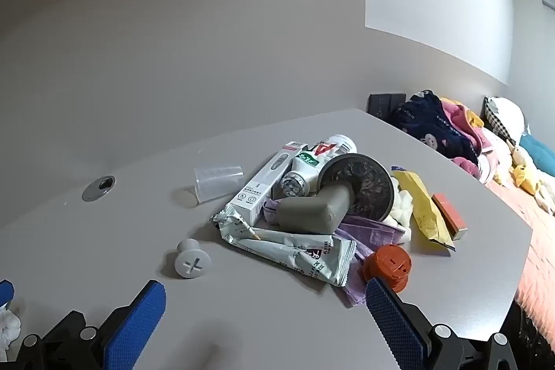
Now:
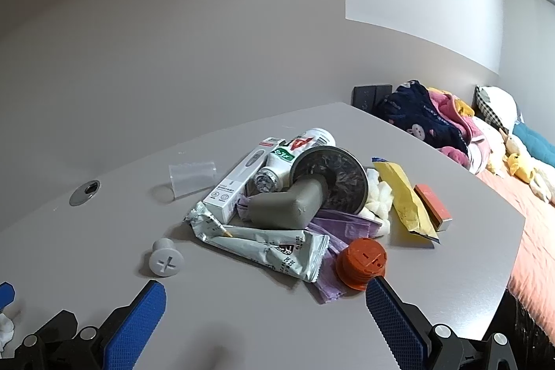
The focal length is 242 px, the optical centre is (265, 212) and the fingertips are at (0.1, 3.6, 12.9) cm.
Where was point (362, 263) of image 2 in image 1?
[389, 268]
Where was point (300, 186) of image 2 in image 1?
[329, 192]
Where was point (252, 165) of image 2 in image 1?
[278, 168]
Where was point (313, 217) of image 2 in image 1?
[340, 223]
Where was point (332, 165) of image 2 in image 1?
[358, 172]
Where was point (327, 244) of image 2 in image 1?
[354, 250]
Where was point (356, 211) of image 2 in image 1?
[380, 218]
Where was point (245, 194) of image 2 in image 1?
[271, 197]
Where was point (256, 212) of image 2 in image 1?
[285, 215]
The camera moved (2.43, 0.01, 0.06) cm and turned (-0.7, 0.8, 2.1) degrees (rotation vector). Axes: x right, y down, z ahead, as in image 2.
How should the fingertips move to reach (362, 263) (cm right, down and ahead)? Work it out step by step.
Match in image 1: (389, 268)
Lens distortion: too large to triangulate
Estimated depth ≈ 17.6 cm
Right of the camera ≈ 7.6 cm
Down from the camera ≈ 4.0 cm
Offset = (right, down, depth) - fingertips = (7.6, 4.0, 17.6) - (0.1, 3.6, 12.9) = (7.5, 0.4, 4.7) cm
Between the fingers? no
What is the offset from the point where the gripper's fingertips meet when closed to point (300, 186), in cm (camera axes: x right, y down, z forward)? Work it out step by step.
Match in image 1: (329, 192)
Lens distortion: small
Corrected for the turn = (329, 192) rotated by (0.7, -0.8, -2.1) degrees = (325, 187)
Disparity in x = 325 - 300 = 25 px
Pixels from centre = 325 - 265 = 60 px
Depth = (focal length × move right - pixels from centre × move ahead) / disparity = (242 × 2.43 - 60 × 0.06) / 25 = (588.06 - 3.6) / 25 = 584.46 / 25 = 23.4 cm
Right of the camera = (x - centre x) × depth / focal length = (300 - 265) × 23.4 / 242 = 3.4 cm
Down from the camera = (y - centre y) × depth / focal length = (186 - 212) × 23.4 / 242 = -2.5 cm
Offset = (right, down, depth) - fingertips = (3.4, -2.5, 23.4) - (0.1, 3.6, 12.9) = (3.3, -6.1, 10.5) cm
Between the fingers? no
